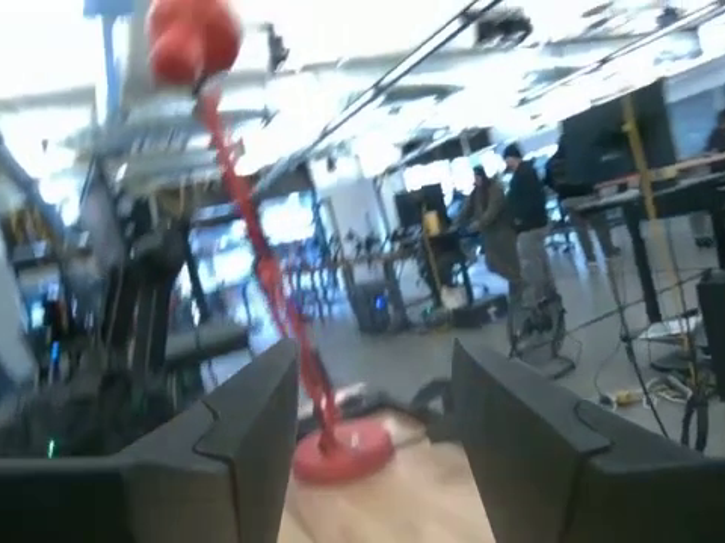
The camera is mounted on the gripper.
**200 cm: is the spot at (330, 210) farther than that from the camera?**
Yes.

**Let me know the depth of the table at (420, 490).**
57.6 cm.

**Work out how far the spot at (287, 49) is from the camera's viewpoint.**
423.7 cm.

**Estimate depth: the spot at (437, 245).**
501.1 cm.

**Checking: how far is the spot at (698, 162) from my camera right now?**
275.8 cm.

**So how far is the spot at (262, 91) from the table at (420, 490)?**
462.7 cm.

